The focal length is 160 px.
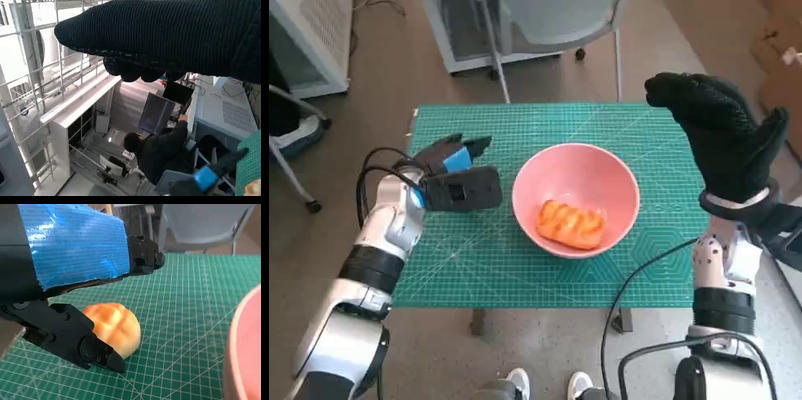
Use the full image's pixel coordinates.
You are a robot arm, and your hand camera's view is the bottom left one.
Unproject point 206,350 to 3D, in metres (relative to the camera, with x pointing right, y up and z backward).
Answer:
(0.089, -0.054, -0.183)

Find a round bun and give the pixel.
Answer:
(113, 327)

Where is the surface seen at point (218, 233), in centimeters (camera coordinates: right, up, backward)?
(38.7, 30.5, -69.7)

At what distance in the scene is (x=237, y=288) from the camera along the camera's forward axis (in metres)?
0.244

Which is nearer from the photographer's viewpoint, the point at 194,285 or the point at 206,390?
the point at 206,390

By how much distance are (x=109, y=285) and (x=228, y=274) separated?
20.5cm

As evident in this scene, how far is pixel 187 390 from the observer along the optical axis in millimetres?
157

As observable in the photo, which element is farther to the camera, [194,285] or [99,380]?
[194,285]

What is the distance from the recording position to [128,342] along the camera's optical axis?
15.2cm

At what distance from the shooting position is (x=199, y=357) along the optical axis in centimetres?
17.9

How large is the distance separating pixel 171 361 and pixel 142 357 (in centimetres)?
3.3

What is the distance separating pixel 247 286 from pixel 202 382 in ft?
0.572

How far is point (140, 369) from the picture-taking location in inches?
6.93

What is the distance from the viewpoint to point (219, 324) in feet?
0.669

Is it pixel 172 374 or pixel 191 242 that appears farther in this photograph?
pixel 191 242

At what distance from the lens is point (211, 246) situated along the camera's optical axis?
73.9 cm

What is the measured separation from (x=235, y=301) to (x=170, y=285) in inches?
3.75

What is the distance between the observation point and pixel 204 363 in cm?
17.3
